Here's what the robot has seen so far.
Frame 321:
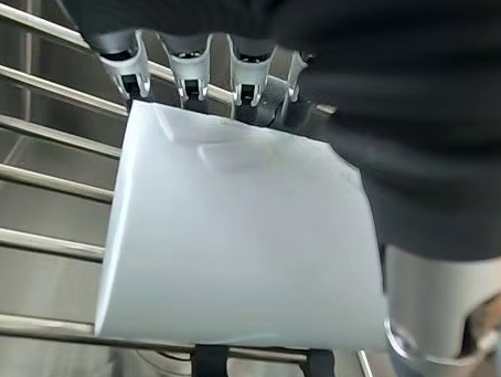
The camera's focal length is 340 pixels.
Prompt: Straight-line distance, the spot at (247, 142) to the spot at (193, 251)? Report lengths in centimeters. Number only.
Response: 4.1

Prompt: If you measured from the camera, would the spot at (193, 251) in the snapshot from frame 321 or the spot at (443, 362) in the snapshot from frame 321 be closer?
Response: spot at (443, 362) in the snapshot from frame 321

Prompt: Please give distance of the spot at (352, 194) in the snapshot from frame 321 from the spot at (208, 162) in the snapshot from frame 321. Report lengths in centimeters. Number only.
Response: 5.1

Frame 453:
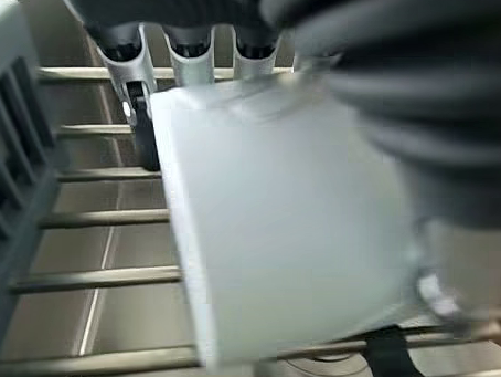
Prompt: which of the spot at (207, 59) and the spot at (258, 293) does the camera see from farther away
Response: spot at (207, 59)

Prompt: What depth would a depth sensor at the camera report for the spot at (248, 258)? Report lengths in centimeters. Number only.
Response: 7.8

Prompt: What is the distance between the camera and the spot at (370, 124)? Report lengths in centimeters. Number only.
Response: 6.5

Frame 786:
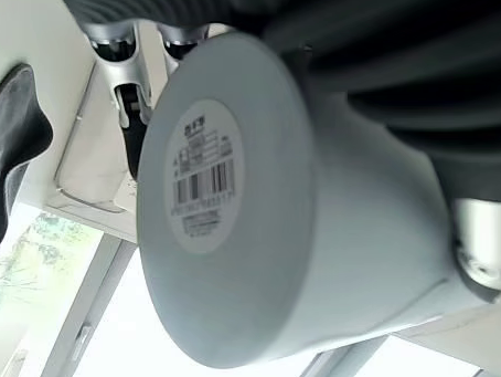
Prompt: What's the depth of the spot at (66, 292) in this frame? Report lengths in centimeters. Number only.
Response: 119.7

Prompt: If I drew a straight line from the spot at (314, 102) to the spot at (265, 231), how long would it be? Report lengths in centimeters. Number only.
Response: 2.9

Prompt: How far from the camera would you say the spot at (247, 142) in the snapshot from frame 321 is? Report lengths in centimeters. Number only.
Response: 11.6

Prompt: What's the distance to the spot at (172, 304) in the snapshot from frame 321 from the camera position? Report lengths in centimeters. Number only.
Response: 9.7

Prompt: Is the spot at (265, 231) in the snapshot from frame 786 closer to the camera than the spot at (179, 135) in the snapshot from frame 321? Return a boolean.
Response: true

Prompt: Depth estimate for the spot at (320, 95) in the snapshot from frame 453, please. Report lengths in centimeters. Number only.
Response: 9.3

